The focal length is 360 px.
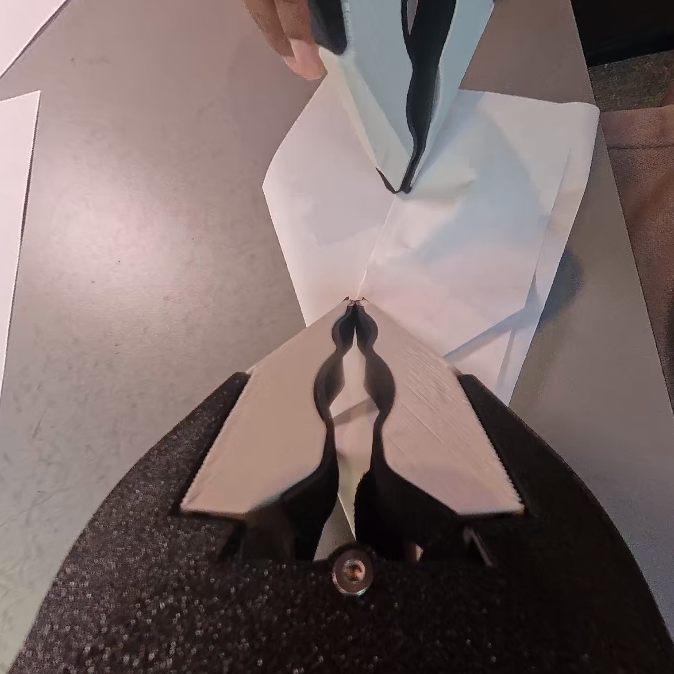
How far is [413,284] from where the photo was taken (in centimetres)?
15.1

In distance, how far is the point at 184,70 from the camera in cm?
21.5

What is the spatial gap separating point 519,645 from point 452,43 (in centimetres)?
15.2

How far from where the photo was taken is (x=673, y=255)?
0.152 meters

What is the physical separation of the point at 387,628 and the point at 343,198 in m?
0.162

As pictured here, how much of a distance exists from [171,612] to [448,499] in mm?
46

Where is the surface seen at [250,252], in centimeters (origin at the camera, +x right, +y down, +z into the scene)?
(-4.0, -4.0, 17.5)

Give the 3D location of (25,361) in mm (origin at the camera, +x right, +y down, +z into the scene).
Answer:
(-153, 13, 189)

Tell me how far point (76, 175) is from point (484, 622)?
10.56 inches

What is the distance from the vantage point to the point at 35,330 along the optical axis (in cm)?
19.2

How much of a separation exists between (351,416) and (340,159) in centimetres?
12.3

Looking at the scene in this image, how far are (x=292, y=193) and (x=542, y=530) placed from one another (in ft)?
0.548

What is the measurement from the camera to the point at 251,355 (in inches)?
6.34

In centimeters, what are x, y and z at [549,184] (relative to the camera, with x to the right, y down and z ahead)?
(9.1, -6.5, 14.8)

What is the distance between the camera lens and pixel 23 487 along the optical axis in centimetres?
17.0

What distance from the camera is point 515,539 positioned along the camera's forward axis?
0.057 m

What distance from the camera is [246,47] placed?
0.209 metres

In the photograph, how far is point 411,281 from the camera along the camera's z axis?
0.152 metres
